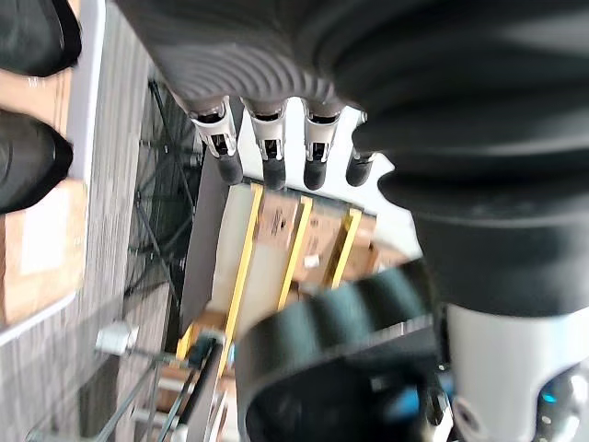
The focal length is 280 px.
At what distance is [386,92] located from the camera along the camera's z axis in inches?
2.51

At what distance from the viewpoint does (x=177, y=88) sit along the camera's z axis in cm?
9.5

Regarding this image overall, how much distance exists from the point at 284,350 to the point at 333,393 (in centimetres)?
9.3

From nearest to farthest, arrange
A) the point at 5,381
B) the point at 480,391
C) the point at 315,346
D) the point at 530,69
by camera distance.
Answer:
the point at 530,69
the point at 480,391
the point at 315,346
the point at 5,381

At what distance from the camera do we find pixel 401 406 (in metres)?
0.193

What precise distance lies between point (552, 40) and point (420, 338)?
0.187m

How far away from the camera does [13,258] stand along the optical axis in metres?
0.372

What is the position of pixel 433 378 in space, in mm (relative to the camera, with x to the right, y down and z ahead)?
(88, 100, 190)

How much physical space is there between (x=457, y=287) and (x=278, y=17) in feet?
0.259

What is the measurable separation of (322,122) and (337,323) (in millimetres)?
100

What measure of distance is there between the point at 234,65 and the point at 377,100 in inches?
1.75

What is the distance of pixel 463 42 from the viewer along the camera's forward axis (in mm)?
48

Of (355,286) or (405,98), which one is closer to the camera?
(405,98)

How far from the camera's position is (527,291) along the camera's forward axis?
2.60 inches

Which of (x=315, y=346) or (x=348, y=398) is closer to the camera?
(x=315, y=346)

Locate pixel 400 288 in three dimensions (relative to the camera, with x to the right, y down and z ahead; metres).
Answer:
(0.052, 0.031, 0.148)

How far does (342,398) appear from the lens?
0.210 m

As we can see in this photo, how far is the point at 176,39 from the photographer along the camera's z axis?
2.87 inches

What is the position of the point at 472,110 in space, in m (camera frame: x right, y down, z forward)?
(0.032, -0.023, 0.053)

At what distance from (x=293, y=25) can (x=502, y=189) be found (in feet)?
0.187

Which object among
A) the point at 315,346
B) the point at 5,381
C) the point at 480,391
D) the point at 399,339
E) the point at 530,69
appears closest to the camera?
the point at 530,69

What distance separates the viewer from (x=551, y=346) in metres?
0.065

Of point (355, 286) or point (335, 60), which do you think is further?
point (355, 286)
